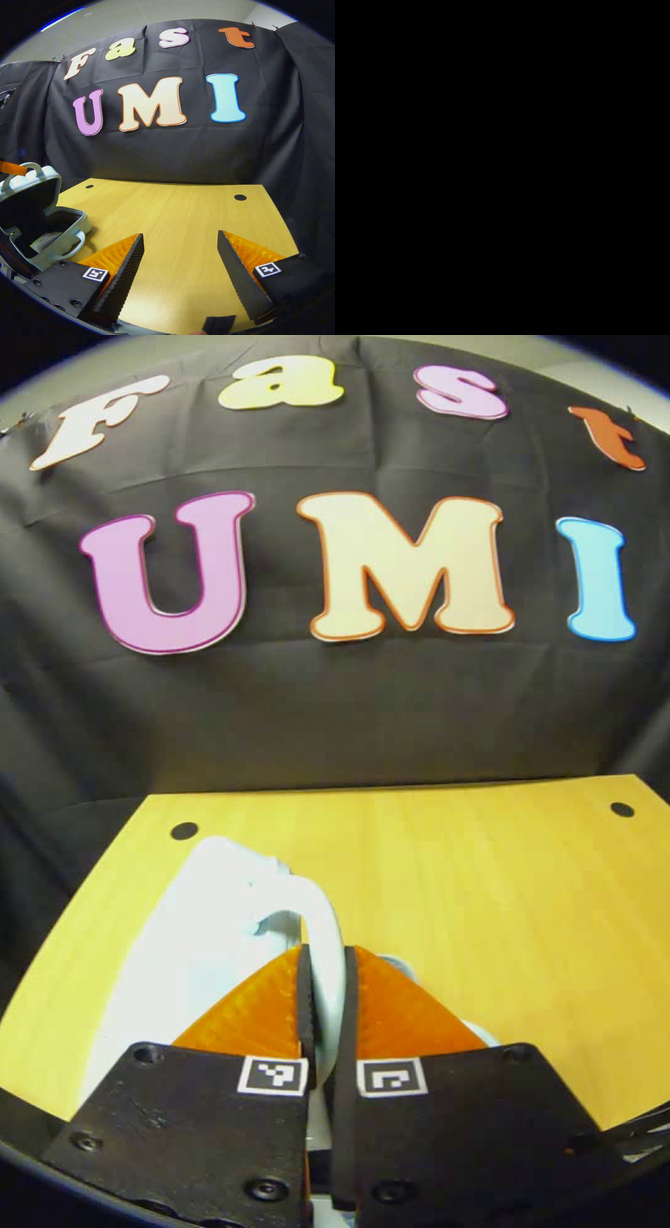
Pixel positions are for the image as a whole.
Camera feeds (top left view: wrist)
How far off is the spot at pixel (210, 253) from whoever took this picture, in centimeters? 32.3 centimeters
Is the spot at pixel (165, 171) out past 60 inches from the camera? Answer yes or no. no
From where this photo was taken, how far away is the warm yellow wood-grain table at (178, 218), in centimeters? 50.4 centimeters
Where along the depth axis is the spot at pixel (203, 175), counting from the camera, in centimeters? 74.9 centimeters
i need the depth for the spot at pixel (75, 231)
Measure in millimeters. 354 millimeters
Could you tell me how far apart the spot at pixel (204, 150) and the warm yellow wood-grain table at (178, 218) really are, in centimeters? 38.7 centimeters
